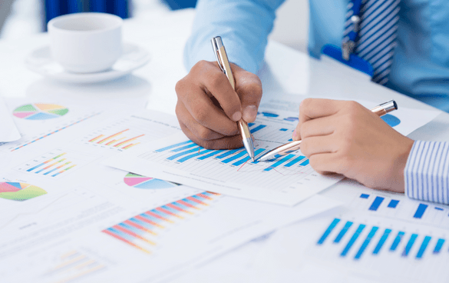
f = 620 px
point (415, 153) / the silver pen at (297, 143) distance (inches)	4.2
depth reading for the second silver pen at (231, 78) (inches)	23.6
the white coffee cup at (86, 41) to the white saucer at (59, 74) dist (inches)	2.1
